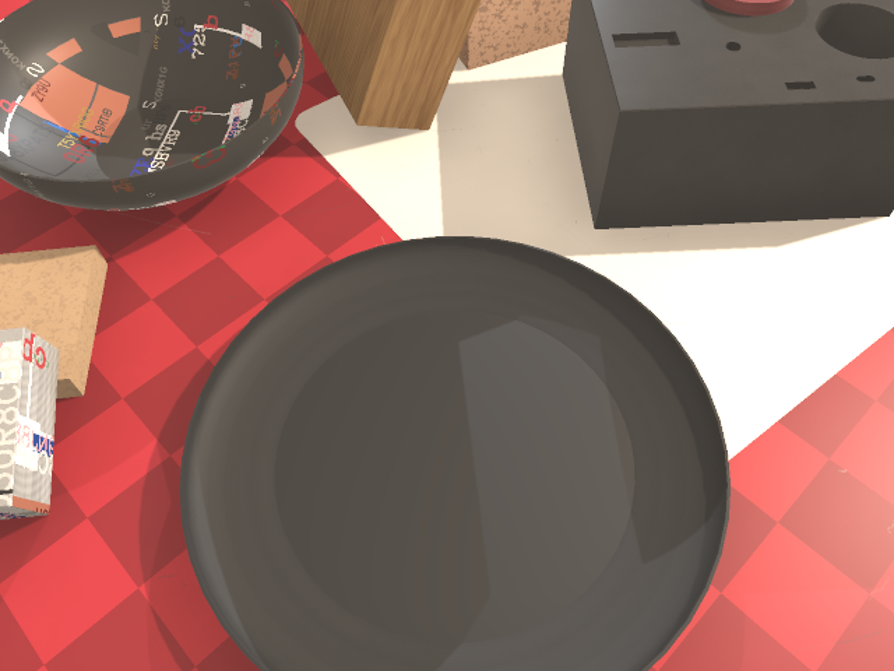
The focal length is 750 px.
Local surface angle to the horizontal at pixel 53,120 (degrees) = 32
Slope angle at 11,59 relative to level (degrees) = 67
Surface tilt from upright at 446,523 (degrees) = 90
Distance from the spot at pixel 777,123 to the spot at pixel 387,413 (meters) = 0.218
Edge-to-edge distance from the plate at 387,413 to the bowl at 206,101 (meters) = 0.066
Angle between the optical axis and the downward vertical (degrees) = 34
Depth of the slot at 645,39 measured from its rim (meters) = 0.004
